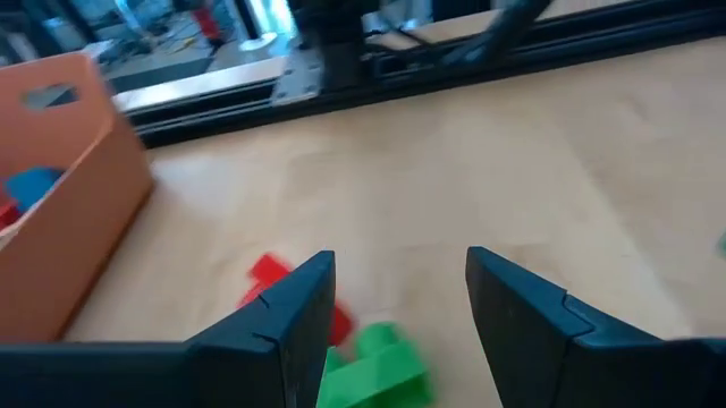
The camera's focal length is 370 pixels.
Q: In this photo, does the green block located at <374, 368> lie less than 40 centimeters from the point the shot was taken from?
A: yes
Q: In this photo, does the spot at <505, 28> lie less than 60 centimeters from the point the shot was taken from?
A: yes
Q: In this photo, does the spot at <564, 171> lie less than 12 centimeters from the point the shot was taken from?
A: no
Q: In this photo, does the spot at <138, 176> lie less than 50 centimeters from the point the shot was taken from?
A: yes
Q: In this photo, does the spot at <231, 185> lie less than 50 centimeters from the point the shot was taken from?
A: yes
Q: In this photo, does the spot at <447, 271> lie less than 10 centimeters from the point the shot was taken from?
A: no
